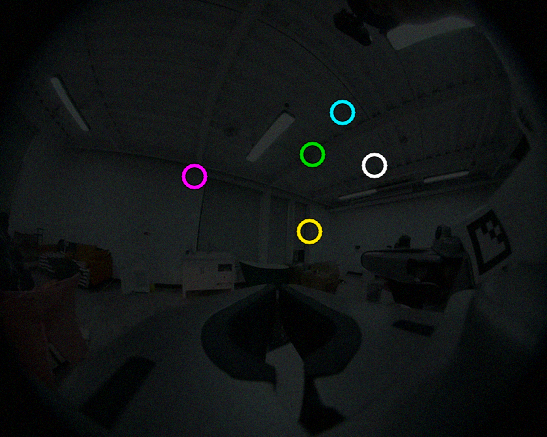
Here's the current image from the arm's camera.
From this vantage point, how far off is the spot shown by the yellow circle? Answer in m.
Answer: 4.5
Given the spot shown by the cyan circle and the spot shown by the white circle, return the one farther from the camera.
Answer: spot shown by the white circle
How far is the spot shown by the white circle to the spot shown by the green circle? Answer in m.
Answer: 1.5
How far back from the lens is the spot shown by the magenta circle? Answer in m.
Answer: 2.6
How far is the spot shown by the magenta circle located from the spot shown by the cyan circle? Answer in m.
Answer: 3.1
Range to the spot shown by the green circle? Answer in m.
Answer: 2.3
